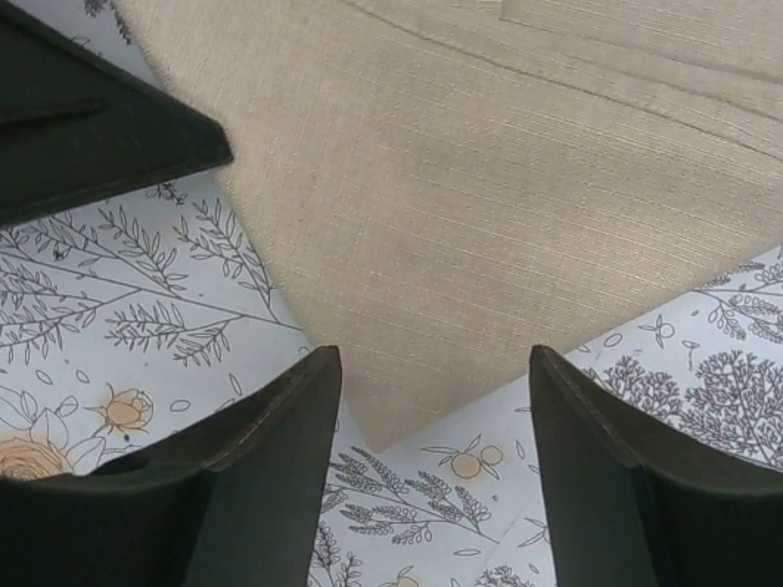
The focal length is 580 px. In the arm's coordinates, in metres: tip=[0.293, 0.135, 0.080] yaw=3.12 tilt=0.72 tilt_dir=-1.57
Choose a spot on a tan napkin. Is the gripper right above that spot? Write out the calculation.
Tan napkin: pixel (459, 193)
Spot straight below the gripper: (439, 313)
Gap right in the picture: about 0.007 m
Gap up in the picture: about 0.042 m
Picture right, in the arm's axes = (cos(yaw), sin(yaw)) = (cos(3.12), sin(3.12)) = (-1.000, 0.022)
Picture up, in the arm's axes = (-sin(yaw), cos(yaw)) = (-0.022, -1.000)
Move = gap right * picture right + gap up * picture up = 0.007 * (-1.000, 0.022) + 0.042 * (-0.022, -1.000) = (-0.008, -0.042) m
Target = tip + move = (0.293, 0.135) + (-0.008, -0.042) = (0.285, 0.093) m
Length of the move = sqrt((-0.008)^2 + (-0.042)^2) = 0.043 m
Lined up (within 0.02 m)? 0.043 >= 0.02, so no
